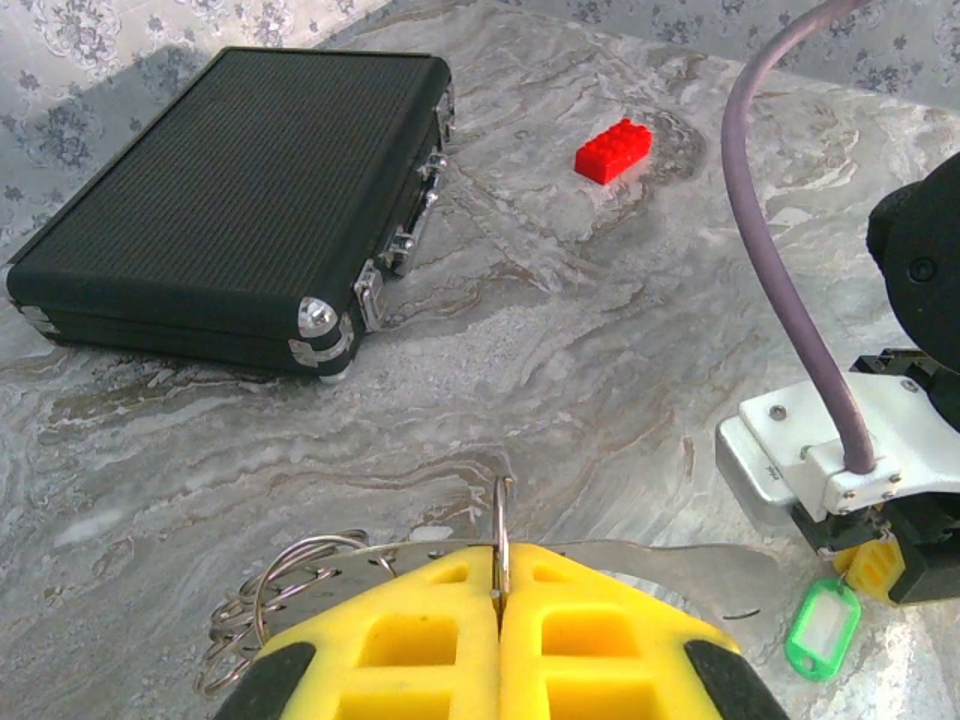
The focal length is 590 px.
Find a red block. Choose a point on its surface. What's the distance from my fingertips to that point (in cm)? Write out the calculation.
Where the fingertips would meet: at (495, 582), depth ~ 9.3 cm
Red block: at (618, 149), depth ~ 47.1 cm
Ahead = object depth - fingertip depth = 47.1 - 9.3 = 37.8 cm
Right of the fingertips ~ 10.4 cm
Down from the fingertips ~ -20.5 cm
Distance = sqrt(ahead**2 + right**2 + down**2) = sqrt(37.8**2 + 10.4**2 + (-20.5)**2) = 44.2 cm
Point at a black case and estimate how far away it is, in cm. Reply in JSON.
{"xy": [237, 239], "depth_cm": 34.0}
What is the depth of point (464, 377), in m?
0.362
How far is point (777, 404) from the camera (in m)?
0.212
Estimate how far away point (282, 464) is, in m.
0.328
